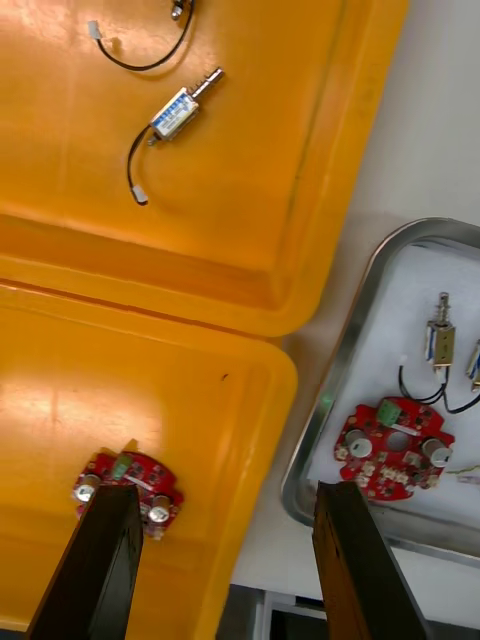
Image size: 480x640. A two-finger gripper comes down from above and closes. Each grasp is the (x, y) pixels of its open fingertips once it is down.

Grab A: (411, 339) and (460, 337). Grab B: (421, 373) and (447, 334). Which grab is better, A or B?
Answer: A

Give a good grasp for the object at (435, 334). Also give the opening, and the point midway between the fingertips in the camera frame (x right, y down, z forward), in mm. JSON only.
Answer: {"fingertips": [[411, 341], [461, 335]], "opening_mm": 36, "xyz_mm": [149, 20, 283]}

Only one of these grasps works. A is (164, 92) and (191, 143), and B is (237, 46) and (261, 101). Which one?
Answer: A

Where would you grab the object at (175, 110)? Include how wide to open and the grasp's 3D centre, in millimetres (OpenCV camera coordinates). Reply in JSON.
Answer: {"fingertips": [[170, 79], [210, 128]], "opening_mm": 37, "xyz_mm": [-24, -126, 240]}

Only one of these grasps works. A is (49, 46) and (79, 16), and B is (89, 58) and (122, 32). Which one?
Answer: B

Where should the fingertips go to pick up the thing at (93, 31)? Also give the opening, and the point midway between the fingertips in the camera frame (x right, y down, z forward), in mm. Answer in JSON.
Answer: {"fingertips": [[86, 82], [138, 20]], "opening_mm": 47, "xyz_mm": [-70, -153, 231]}

